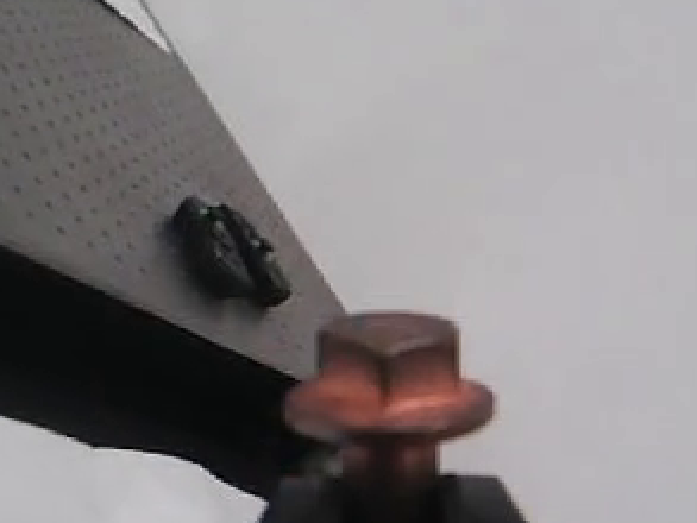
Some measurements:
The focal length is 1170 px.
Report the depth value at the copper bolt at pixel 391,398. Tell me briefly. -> That's 10.6 centimeters.
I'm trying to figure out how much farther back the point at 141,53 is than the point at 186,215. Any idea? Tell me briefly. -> The point at 141,53 is farther by 36.0 centimeters.
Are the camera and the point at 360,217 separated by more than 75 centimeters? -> yes
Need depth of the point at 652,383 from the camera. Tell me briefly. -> It's 89.6 centimeters away.
